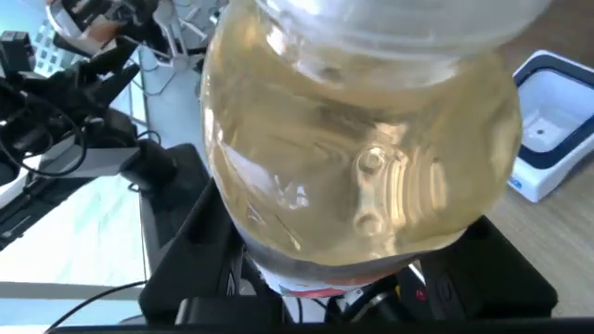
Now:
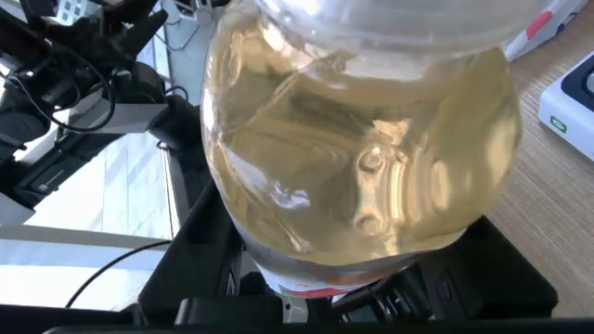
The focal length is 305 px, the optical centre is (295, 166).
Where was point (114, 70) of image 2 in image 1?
[87, 118]
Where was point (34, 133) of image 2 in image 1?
[3, 179]
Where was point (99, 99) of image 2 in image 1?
[71, 146]
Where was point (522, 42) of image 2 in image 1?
hidden
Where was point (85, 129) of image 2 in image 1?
[56, 173]
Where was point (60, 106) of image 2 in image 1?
[32, 152]
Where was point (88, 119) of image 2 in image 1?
[59, 163]
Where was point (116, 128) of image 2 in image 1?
[87, 172]
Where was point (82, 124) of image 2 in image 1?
[53, 169]
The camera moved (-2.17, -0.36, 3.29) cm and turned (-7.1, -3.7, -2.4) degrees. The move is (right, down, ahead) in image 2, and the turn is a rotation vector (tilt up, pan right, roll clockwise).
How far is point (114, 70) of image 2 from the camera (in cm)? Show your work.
In image 1: (87, 118)
Lens distortion: small
With the camera's turn undone = (87, 118) rotated by (7.1, 3.7, 2.4) degrees = (112, 73)
Parallax in y = 73 - 70 = 3 px, too small to triangulate
Estimated depth ≈ 44.4 cm
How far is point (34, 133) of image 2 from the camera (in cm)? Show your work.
In image 1: (3, 179)
Lens distortion: small
With the camera's turn undone = (3, 179) rotated by (7.1, 3.7, 2.4) degrees = (38, 130)
Parallax in x = 38 - 34 = 4 px, too small to triangulate
Estimated depth ≈ 43.4 cm
